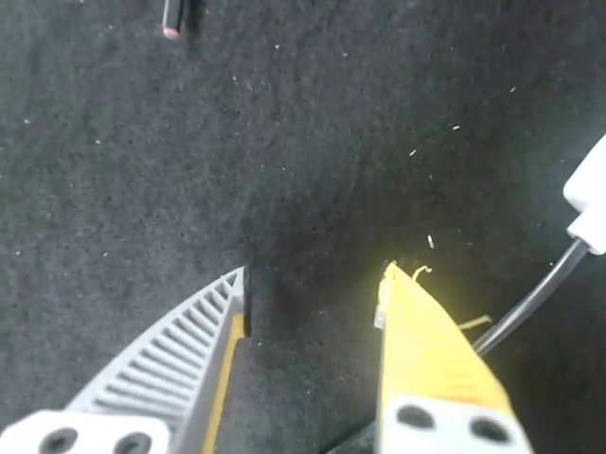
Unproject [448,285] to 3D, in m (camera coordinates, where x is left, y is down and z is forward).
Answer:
(-0.050, 0.020, 0.138)

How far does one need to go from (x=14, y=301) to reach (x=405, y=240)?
130 millimetres

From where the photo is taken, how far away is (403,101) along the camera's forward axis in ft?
0.439

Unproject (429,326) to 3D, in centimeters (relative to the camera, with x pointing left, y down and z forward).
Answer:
(-3.2, 2.5, 10.1)

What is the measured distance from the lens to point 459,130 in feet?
0.438

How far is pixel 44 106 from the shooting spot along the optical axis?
0.138 metres

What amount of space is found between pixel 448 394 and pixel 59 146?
0.132 meters

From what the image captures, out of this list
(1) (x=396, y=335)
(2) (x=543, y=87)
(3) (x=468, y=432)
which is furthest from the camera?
(2) (x=543, y=87)

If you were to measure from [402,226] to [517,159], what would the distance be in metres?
0.040

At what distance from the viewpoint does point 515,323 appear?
0.134 metres

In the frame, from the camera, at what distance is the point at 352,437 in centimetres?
14.2

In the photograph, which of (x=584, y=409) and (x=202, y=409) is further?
(x=584, y=409)

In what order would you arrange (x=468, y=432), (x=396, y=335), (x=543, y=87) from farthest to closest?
(x=543, y=87), (x=396, y=335), (x=468, y=432)

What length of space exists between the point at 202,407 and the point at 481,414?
0.051 meters

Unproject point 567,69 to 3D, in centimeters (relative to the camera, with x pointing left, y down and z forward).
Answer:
(-8.4, -4.6, 13.1)

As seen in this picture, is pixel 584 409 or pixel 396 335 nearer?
pixel 396 335

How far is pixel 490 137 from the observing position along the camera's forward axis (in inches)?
5.25

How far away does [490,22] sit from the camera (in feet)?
0.430

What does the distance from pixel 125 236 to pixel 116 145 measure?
30mm

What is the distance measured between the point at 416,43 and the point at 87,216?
11.7 centimetres

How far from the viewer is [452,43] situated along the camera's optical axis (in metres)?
0.132

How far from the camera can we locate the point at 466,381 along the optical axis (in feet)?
0.276

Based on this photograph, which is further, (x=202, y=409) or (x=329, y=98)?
(x=329, y=98)
